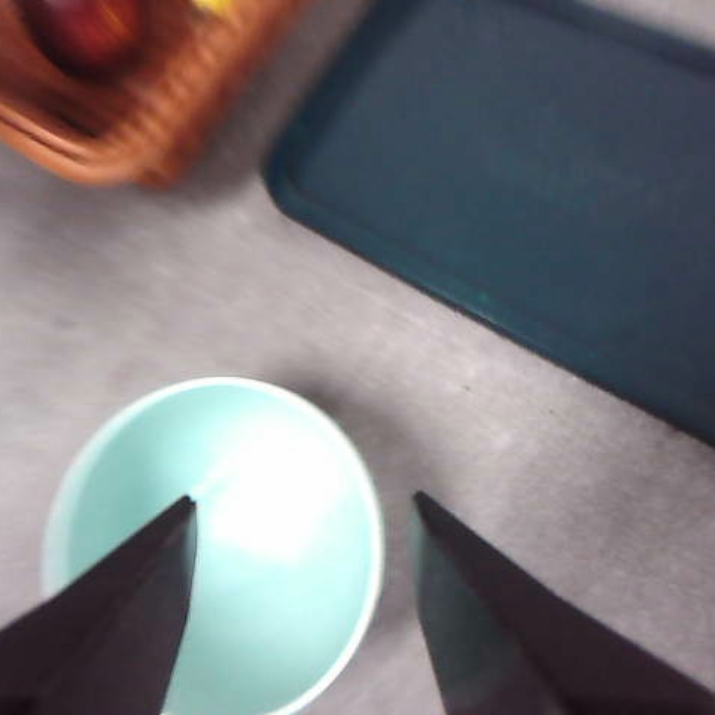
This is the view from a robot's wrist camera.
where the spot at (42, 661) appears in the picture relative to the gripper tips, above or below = below
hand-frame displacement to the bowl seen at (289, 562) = left by 5 millimetres / down by 108 millimetres / forward by 124 millimetres
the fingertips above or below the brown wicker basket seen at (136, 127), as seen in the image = below
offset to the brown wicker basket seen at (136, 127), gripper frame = left by 69 millimetres / up by 59 millimetres / forward by 194 millimetres
